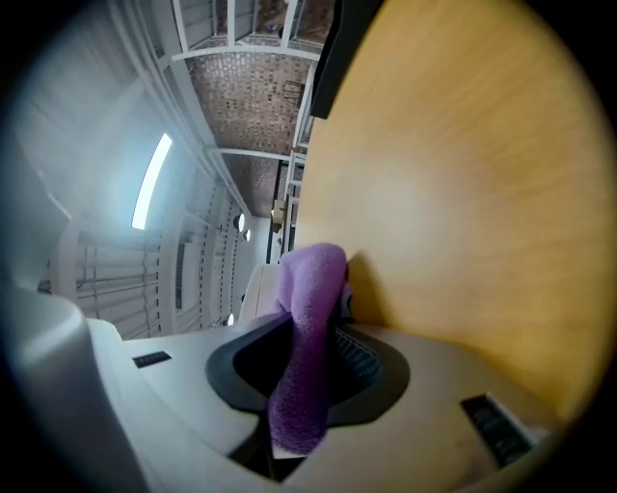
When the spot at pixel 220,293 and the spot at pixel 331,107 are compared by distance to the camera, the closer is the spot at pixel 331,107.
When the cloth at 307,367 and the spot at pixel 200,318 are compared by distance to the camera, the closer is the cloth at 307,367.
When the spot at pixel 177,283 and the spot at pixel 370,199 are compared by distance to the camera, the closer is the spot at pixel 370,199.
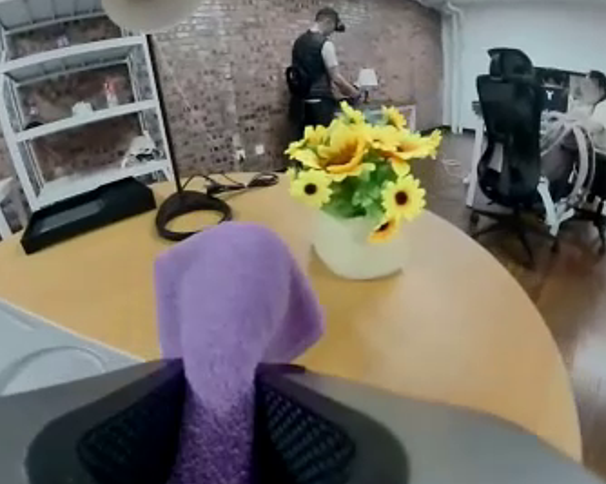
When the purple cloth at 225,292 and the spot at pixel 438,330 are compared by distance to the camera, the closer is the purple cloth at 225,292.
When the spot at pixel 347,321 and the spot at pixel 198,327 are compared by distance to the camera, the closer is the spot at pixel 198,327.
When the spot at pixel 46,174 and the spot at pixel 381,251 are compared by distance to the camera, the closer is the spot at pixel 381,251.
